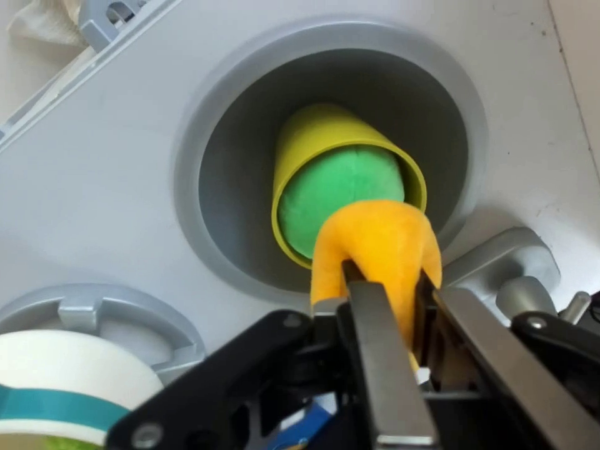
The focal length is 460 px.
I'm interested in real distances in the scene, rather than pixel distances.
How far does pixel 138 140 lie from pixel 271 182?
0.223ft

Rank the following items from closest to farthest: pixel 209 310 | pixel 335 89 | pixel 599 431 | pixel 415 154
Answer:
1. pixel 599 431
2. pixel 335 89
3. pixel 415 154
4. pixel 209 310

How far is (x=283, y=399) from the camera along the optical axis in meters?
0.118

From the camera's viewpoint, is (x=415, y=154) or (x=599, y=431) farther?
(x=415, y=154)

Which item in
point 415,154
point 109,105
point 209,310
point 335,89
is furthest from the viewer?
point 209,310

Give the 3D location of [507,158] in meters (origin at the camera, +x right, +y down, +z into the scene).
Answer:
(0.111, -0.036, 0.246)

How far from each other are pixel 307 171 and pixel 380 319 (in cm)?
10.3

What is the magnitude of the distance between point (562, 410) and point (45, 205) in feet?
0.732

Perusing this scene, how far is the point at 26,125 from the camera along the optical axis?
200 mm

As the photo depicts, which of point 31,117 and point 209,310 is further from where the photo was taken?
point 209,310

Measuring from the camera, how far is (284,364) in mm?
109

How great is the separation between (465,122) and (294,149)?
8.9 cm

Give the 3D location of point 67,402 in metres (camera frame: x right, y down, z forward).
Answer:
(-0.100, 0.077, 0.197)

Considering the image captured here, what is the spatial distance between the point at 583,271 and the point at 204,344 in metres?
0.253

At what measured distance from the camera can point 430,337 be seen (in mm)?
141

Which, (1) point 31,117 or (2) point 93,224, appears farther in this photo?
(2) point 93,224

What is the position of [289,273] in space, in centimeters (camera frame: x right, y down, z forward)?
(-0.6, 2.8, 26.7)

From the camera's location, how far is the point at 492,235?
0.906 feet

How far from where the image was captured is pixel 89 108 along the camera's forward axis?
19.6 cm

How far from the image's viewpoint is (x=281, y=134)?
0.755ft

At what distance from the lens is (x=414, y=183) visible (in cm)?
22.5

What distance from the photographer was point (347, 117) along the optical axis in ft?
0.712

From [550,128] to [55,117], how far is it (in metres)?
0.239
